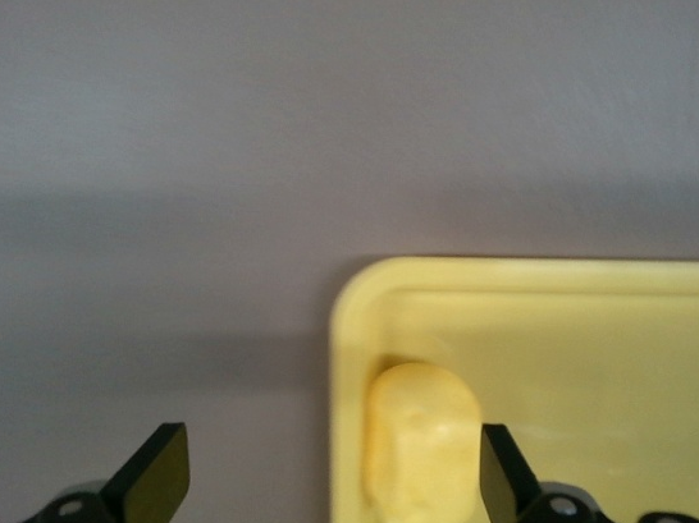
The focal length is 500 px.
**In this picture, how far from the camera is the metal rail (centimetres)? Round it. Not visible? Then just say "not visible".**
not visible

**Point to the tray. Not visible? Then just say "not visible".**
<593, 339>

**Tell me how far into the scene the lumpy yellow potato sits, measured from the camera. (Unit: centimetres) Round it. Not visible? Then just say "not visible".**
23 cm

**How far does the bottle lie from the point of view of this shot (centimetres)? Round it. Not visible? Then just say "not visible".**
not visible

